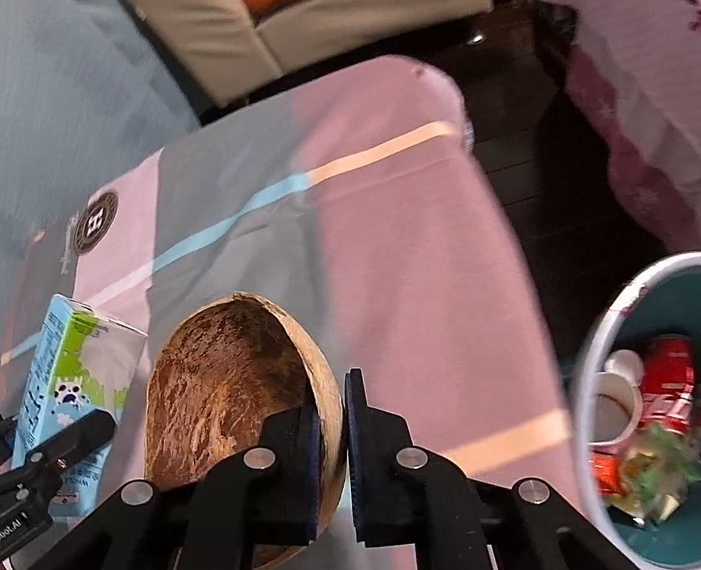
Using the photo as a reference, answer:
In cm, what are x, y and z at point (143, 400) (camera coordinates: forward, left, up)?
(24.9, 14.9, -8.4)

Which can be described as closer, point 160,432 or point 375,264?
point 160,432

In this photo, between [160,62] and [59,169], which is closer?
[59,169]

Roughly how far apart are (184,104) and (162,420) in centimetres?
110.9

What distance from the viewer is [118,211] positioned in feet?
1.22

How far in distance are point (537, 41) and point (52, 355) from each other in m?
0.98

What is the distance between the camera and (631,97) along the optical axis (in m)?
0.37

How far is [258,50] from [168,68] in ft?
0.89

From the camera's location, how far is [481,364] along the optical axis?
0.631ft

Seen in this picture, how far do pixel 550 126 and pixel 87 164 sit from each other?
1.04m

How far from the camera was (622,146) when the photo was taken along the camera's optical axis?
43.3cm

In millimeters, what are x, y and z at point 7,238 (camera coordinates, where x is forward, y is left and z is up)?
(429, 522, 72)

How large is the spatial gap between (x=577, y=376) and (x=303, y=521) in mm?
219

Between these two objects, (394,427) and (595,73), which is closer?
(394,427)

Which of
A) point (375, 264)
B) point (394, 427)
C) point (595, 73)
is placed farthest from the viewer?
point (595, 73)

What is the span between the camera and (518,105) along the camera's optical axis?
0.90 meters

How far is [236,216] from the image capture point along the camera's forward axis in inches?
11.59

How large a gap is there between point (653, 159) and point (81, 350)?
598mm

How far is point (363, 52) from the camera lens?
1.03 m

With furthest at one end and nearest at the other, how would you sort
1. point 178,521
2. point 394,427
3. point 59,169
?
point 59,169, point 394,427, point 178,521

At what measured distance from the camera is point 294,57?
3.131ft

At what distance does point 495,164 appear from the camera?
0.85 m

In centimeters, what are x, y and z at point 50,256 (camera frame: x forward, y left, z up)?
(40.1, 38.6, 3.7)
